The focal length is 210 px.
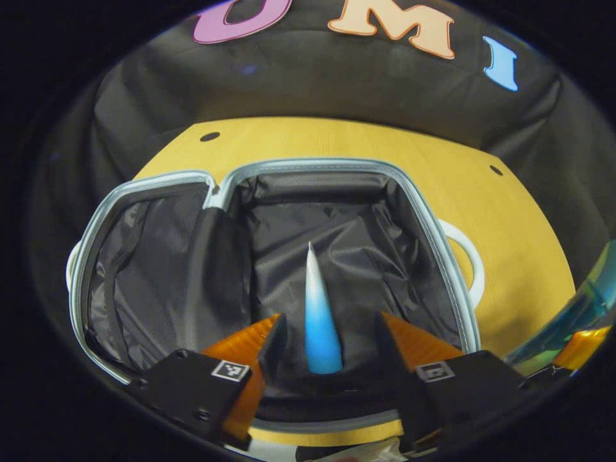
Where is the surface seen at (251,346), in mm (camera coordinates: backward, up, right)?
(-93, -71, -33)

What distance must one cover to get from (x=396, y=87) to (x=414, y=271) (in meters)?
0.509

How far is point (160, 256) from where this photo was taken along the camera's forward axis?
0.689 feet

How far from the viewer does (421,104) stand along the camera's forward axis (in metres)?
0.394

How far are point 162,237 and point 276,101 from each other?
0.471 metres

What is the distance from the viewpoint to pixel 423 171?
0.364 meters

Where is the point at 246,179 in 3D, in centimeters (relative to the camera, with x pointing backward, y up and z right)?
(-24.1, 7.2, -7.8)

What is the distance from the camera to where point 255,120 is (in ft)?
1.599

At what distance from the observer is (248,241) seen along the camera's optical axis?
23.3 cm

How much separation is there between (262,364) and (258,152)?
0.409 metres

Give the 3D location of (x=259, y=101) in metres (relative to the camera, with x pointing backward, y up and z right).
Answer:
(-0.446, 0.401, -0.145)

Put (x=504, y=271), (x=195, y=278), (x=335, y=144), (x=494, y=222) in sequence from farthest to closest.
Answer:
(x=335, y=144) > (x=494, y=222) > (x=504, y=271) > (x=195, y=278)

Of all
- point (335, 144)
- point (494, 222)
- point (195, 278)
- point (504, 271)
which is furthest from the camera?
point (335, 144)

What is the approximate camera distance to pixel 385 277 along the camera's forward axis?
212 millimetres

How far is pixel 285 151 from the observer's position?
38.8cm

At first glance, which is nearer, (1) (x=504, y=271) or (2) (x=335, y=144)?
(1) (x=504, y=271)

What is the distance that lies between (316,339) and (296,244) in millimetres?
124

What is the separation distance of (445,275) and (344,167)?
181 mm

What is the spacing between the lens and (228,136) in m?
0.435

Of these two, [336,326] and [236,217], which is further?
[236,217]

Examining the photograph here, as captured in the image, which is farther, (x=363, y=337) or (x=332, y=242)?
(x=332, y=242)

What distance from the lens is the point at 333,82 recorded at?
38.3cm

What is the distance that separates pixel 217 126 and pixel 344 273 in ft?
1.856
